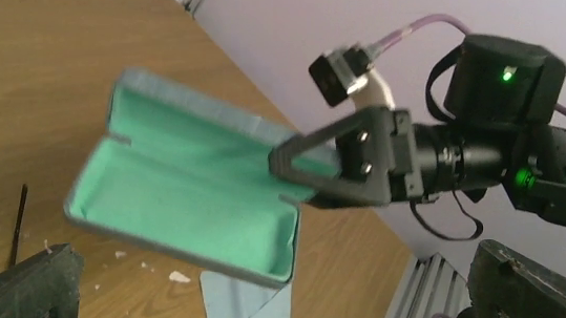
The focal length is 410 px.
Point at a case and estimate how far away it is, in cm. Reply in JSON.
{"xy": [175, 182], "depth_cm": 30.4}
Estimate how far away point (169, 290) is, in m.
0.39
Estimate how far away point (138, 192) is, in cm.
28.5
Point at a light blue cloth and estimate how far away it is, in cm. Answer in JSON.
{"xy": [248, 315], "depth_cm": 42.4}
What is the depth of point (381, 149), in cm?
26.5
